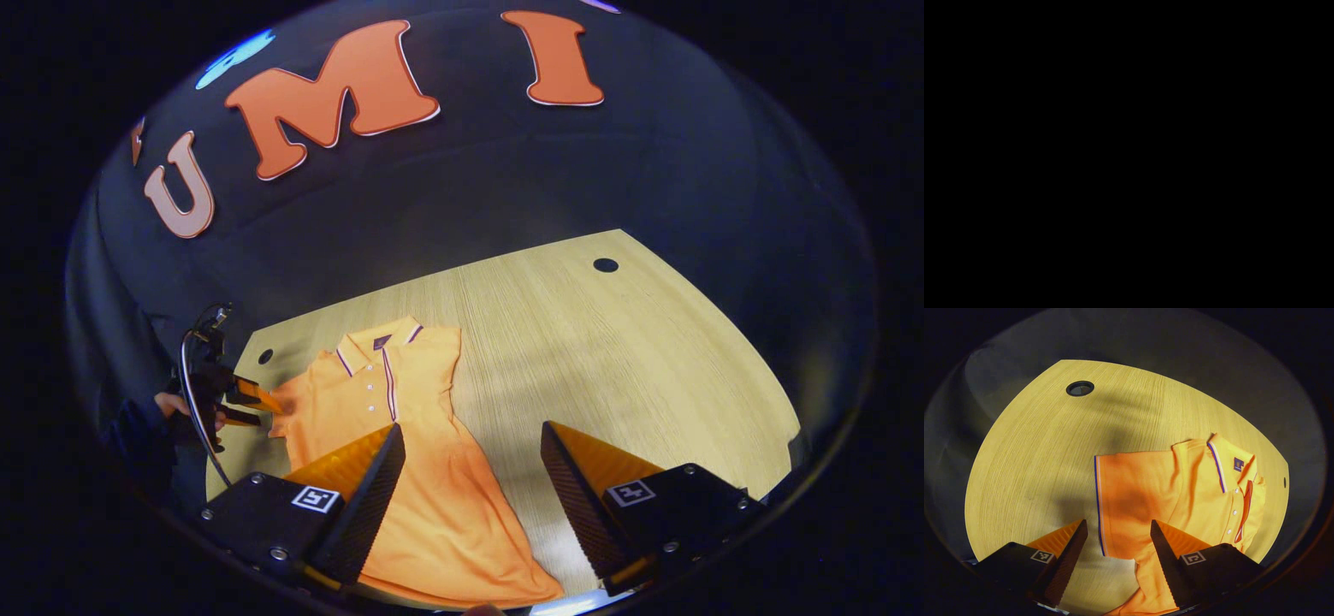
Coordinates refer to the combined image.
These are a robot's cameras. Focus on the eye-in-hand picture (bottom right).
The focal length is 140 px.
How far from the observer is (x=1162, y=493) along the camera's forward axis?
181 mm

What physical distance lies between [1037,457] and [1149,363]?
0.329 meters

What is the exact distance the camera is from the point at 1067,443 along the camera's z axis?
17.9 centimetres

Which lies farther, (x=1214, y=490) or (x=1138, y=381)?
(x=1138, y=381)

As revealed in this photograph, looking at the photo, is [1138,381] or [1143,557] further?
[1138,381]

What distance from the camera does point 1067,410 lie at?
196 millimetres

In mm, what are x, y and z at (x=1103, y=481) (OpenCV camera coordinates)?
(-33, 29, 173)

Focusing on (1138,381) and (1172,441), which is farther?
(1138,381)

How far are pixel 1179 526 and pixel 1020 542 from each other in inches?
9.37

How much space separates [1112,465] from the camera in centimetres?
18.1

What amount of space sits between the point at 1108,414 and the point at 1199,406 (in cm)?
20.9

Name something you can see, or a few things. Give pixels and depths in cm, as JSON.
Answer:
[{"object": "orange polo shirt", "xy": [1171, 496], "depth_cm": 18.2}, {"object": "wooden table", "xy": [1039, 449], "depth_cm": 16.8}, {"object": "blue-and-white cuff", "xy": [1098, 500], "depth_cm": 16.4}]

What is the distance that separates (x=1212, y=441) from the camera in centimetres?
22.2

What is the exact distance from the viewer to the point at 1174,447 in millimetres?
207

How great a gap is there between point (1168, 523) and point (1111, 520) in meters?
0.082

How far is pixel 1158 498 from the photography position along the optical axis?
0.178 meters

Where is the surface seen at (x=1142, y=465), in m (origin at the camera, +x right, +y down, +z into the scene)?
(0.019, 0.006, 0.188)

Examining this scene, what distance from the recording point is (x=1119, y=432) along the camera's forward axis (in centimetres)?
20.0
